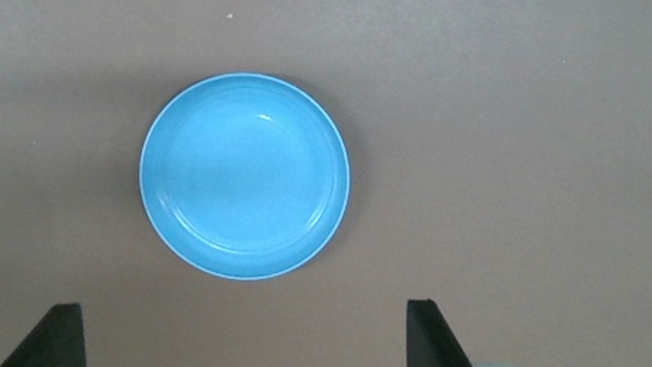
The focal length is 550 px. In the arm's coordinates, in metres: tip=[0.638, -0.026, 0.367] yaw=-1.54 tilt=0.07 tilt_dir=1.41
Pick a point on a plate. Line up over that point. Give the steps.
Plate: pixel (245, 175)
Going straight down, the gripper lands at: (294, 133)
Offset right in the picture ≈ -0.047 m
Offset up in the picture ≈ -0.041 m
Picture right, in the arm's axes = (cos(yaw), sin(yaw)) = (cos(-1.54), sin(-1.54)) = (0.031, -1.000)
Picture up, in the arm's axes = (-sin(yaw), cos(yaw)) = (1.000, 0.031)
Move = offset right * picture right + offset up * picture up = -0.047 * (0.031, -1.000) + (-0.041) * (1.000, 0.031) = (-0.042, 0.046) m
Target = tip + move = (0.638, -0.026) + (-0.042, 0.046) = (0.596, 0.020) m
Length of the move = sqrt((-0.042)^2 + 0.046^2) = 0.062 m
Lined up already (within 0.02 m)? 0.062 >= 0.02, so no
